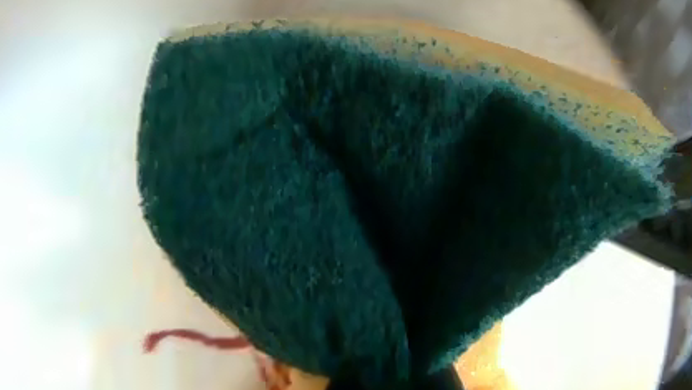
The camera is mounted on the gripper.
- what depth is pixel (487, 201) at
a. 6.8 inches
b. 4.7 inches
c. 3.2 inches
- c.
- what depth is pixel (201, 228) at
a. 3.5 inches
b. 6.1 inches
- a.
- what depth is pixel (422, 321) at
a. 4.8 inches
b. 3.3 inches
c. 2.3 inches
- b.
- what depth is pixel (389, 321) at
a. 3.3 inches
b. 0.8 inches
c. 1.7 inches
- a.
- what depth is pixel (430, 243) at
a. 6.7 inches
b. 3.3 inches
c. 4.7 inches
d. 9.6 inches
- b.
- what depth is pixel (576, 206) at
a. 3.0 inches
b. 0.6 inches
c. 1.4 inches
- a.
